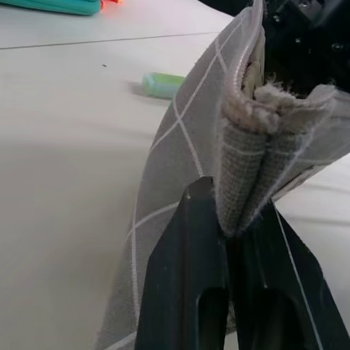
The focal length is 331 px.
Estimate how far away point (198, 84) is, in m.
0.132
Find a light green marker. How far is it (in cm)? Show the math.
Location: (165, 85)
Edges: (160, 98), (164, 72)
Apparent span = √((164 - 160)² + (98 - 72)²) = 26 px
Real span ≈ 2.4 cm
Distance from the camera = focal length · real span / apparent span = 331 · 2.4 / 26 = 30.6 cm
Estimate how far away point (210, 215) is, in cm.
6.8
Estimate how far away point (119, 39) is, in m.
0.369
